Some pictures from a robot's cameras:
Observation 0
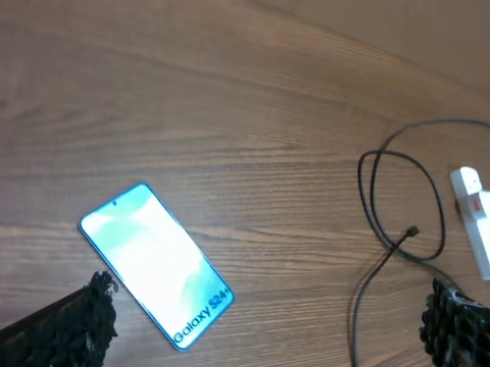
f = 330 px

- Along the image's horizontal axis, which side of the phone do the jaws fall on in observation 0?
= right
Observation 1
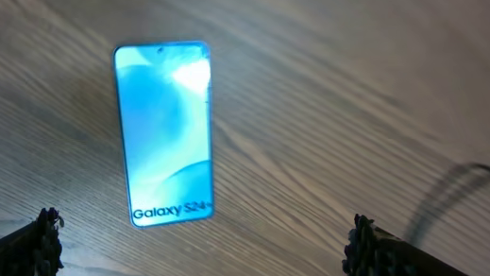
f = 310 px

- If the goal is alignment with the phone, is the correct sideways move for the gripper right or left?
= left
